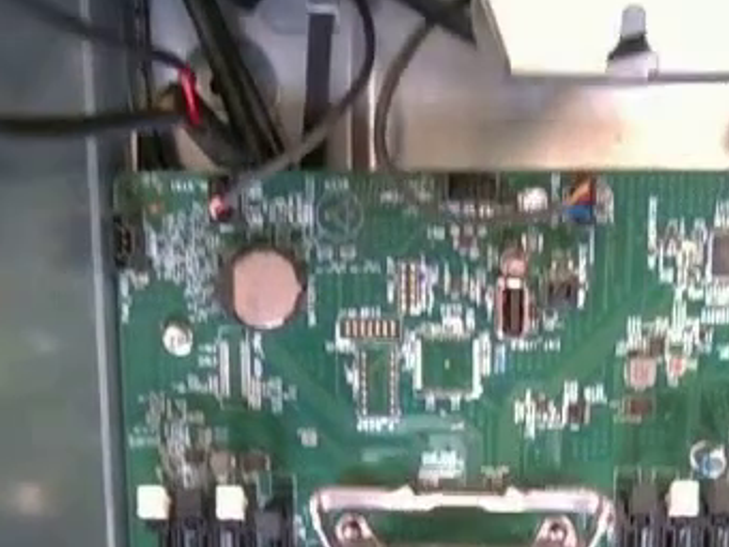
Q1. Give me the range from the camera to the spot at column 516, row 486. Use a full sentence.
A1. Relative to the camera, the spot at column 516, row 486 sits at a depth of 220 mm.

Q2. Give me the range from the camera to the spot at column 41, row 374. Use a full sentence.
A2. Relative to the camera, the spot at column 41, row 374 sits at a depth of 192 mm.

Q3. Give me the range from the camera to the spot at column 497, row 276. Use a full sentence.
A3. Relative to the camera, the spot at column 497, row 276 sits at a depth of 220 mm.

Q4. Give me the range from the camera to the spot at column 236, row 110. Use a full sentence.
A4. Relative to the camera, the spot at column 236, row 110 sits at a depth of 230 mm.

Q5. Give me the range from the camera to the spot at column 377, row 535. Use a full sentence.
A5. Relative to the camera, the spot at column 377, row 535 sits at a depth of 224 mm.

